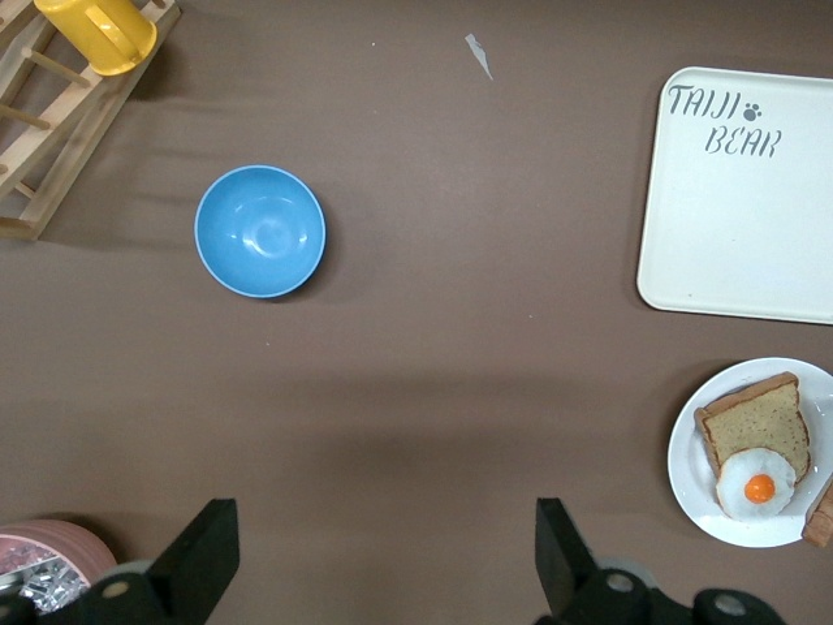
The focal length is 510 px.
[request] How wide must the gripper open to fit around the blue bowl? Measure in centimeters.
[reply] 13.7
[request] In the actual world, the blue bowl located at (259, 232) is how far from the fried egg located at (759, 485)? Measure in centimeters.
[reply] 62.5
